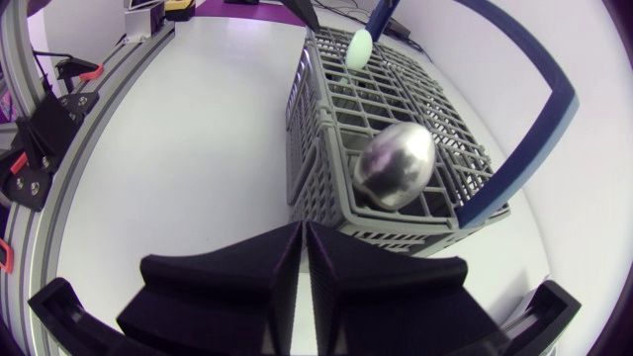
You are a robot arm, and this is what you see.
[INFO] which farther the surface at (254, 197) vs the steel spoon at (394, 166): surface at (254, 197)
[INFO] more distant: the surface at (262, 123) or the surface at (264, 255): surface at (262, 123)
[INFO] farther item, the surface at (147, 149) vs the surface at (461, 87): surface at (461, 87)
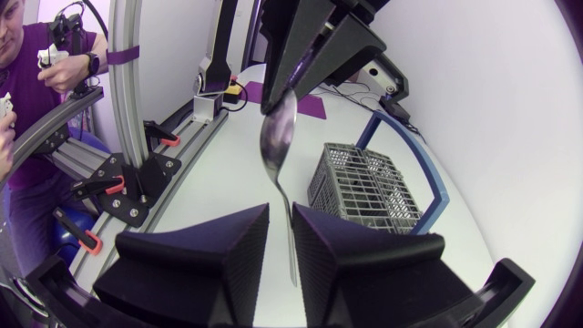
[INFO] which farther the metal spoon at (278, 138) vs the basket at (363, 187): basket
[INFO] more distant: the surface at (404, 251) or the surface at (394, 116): surface at (394, 116)
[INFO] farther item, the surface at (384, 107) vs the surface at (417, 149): surface at (384, 107)
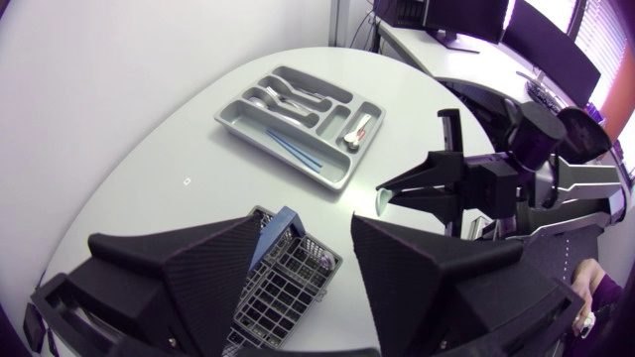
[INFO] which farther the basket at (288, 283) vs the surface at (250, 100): surface at (250, 100)
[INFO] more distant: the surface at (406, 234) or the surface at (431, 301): surface at (406, 234)
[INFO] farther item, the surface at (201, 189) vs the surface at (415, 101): surface at (415, 101)
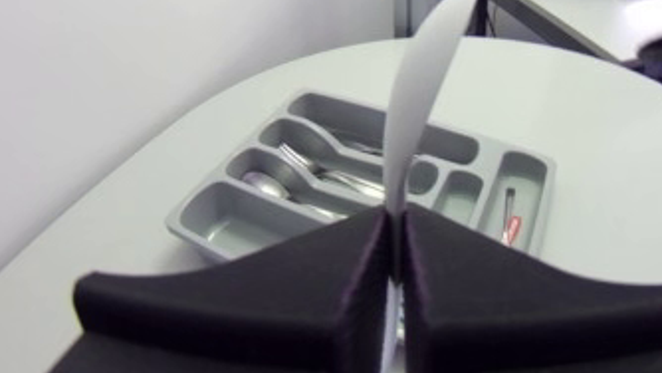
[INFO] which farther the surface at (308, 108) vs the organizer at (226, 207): surface at (308, 108)
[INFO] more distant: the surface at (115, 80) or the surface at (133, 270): surface at (115, 80)
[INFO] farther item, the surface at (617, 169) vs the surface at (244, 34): surface at (244, 34)
